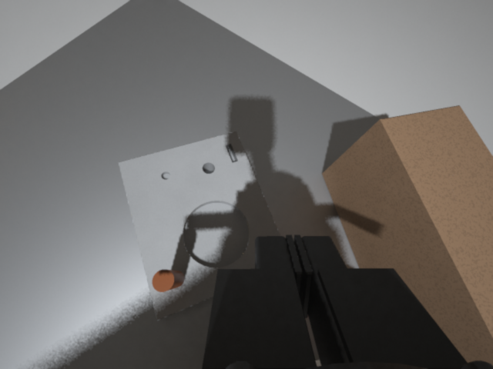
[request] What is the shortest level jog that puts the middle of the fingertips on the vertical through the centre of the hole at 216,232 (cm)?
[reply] 3.3
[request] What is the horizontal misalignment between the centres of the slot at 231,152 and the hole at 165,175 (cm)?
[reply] 4.9
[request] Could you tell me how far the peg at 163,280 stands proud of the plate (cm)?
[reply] 4.1
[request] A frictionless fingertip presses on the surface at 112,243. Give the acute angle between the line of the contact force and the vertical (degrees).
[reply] 0
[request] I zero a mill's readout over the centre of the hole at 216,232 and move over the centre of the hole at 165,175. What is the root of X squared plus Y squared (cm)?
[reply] 5.3
